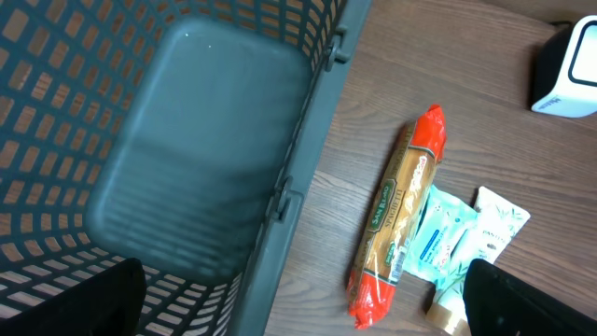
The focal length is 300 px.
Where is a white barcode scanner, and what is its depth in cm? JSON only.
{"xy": [564, 88], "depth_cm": 43.1}
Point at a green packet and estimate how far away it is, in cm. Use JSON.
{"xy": [449, 217], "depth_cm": 42.3}
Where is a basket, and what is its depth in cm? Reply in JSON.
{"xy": [171, 96], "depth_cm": 44.2}
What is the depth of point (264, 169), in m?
0.432
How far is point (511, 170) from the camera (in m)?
0.474
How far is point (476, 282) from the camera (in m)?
0.087
